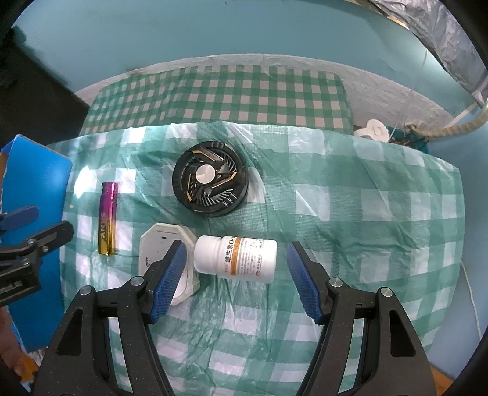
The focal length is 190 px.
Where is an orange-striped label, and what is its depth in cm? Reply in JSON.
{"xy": [234, 256], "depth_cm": 11.8}
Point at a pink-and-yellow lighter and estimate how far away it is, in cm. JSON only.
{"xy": [107, 212], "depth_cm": 16.3}
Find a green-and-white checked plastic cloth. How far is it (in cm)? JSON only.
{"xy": [377, 212], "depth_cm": 13.6}
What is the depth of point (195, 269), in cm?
12.9
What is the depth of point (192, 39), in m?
0.470
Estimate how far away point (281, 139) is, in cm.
16.1
